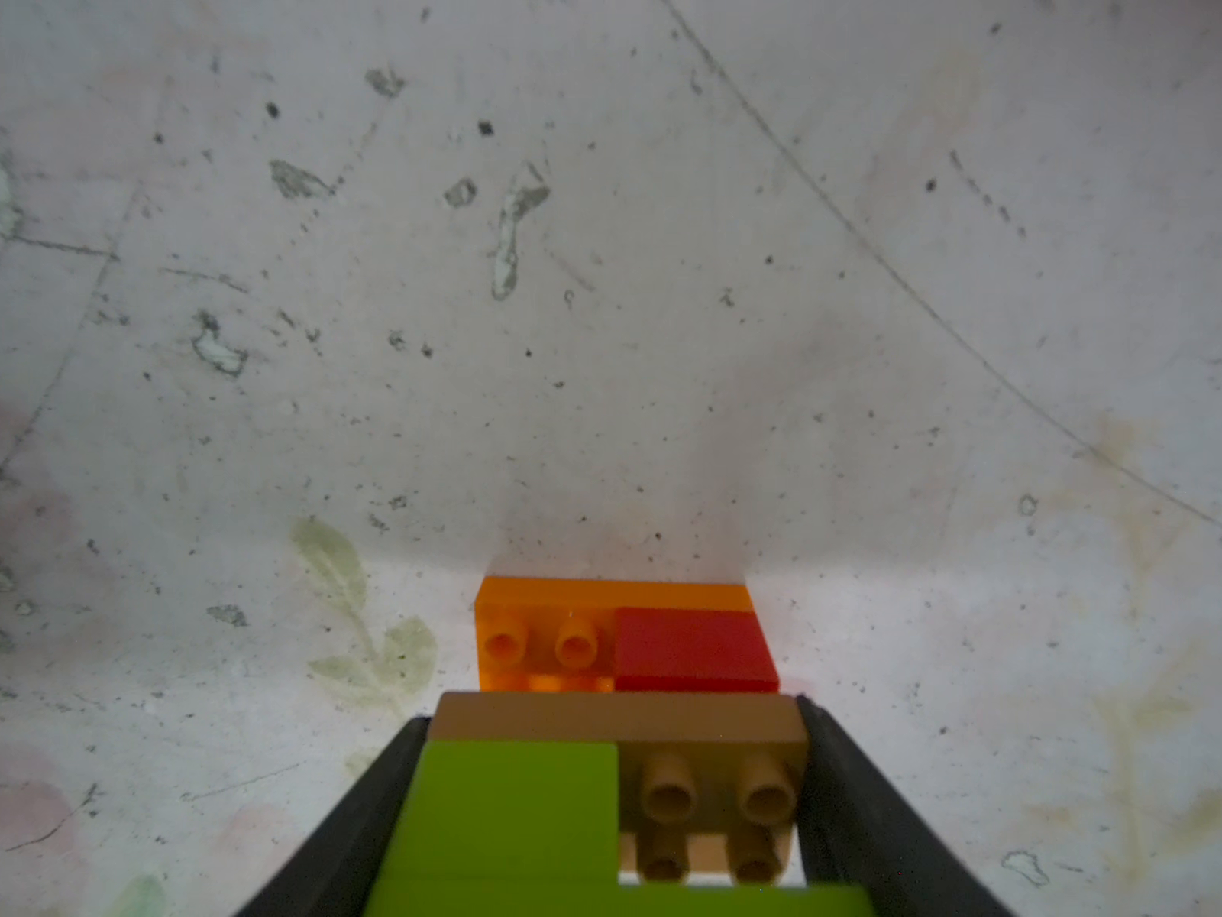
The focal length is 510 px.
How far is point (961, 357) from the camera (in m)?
0.105
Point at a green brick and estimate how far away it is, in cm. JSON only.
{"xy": [506, 807], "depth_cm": 7.4}
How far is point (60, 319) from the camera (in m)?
0.107
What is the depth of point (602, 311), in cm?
10.4
